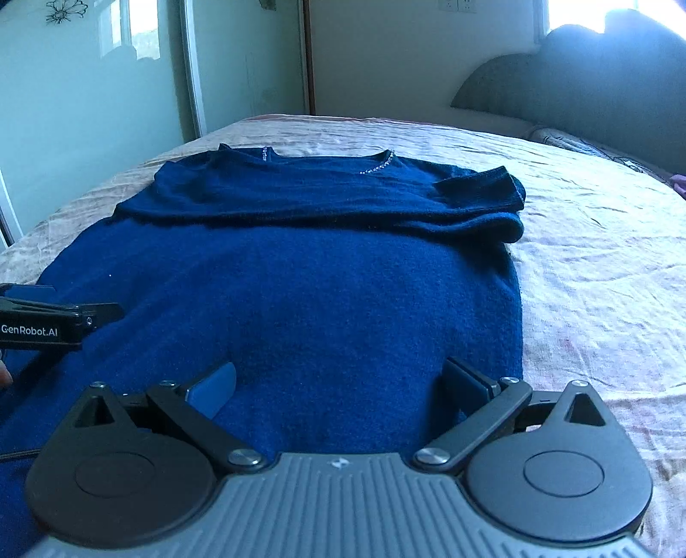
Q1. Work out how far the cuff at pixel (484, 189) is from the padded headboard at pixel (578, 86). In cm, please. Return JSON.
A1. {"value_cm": 136.5}

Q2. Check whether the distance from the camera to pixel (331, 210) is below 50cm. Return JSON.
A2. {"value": true}

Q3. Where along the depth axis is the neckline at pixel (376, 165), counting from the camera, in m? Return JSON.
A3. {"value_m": 0.397}

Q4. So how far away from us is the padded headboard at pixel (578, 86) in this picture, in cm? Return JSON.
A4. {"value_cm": 90.9}

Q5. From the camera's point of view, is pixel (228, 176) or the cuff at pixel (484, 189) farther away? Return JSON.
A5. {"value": "pixel (228, 176)"}

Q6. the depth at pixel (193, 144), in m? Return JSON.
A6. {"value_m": 0.619}

